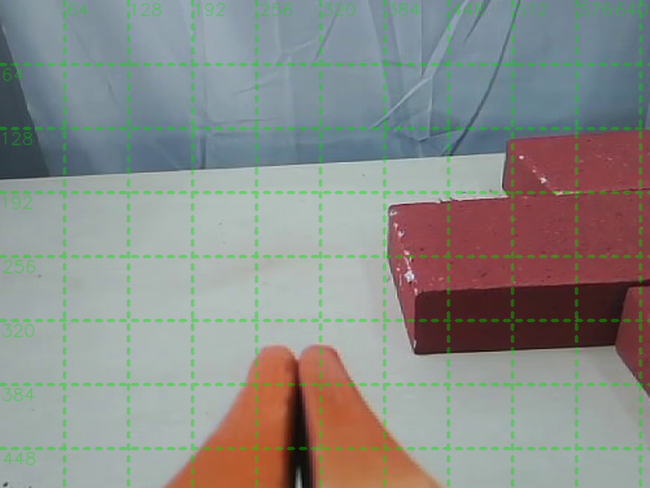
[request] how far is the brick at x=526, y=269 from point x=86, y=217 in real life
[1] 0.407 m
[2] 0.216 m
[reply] [1] 0.407 m
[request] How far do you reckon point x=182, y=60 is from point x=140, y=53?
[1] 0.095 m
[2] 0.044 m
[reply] [2] 0.044 m
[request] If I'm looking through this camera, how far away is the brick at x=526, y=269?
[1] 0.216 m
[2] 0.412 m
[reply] [2] 0.412 m
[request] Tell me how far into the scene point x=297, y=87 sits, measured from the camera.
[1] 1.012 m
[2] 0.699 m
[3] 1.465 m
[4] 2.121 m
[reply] [2] 0.699 m
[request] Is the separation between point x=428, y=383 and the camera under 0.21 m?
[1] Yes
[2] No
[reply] [2] No
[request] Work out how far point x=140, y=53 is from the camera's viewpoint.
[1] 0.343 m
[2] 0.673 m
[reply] [2] 0.673 m
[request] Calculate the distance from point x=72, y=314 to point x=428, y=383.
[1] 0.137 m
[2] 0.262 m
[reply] [2] 0.262 m
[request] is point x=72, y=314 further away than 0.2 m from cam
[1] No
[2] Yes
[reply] [2] Yes
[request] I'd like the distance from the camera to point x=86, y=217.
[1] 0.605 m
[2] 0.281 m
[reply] [1] 0.605 m
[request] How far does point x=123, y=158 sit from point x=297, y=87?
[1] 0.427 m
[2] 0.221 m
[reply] [2] 0.221 m
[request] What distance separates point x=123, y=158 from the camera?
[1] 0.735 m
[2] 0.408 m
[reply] [1] 0.735 m
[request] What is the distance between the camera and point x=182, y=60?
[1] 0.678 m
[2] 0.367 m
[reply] [1] 0.678 m
